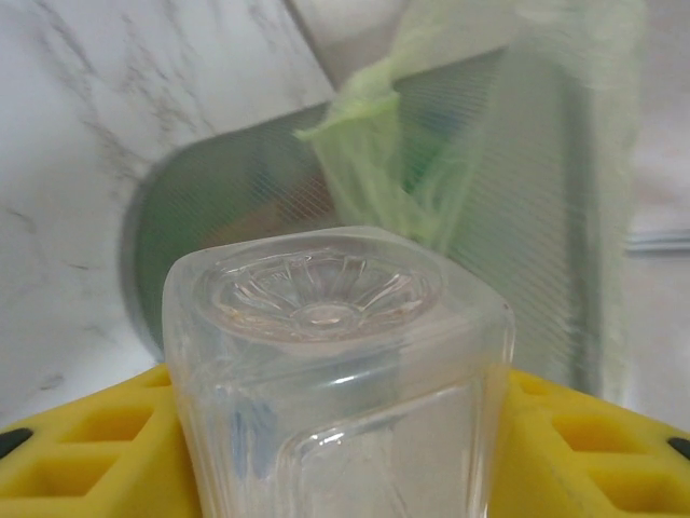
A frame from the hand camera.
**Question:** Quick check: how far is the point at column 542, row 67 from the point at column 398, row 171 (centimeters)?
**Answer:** Around 6.6 cm.

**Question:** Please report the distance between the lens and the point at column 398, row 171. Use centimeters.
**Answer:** 18.2 cm from the camera.

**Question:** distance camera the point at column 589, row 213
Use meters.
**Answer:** 0.134 m, roughly.

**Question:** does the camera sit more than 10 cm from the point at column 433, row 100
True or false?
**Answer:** True.

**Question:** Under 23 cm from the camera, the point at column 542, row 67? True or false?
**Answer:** True.

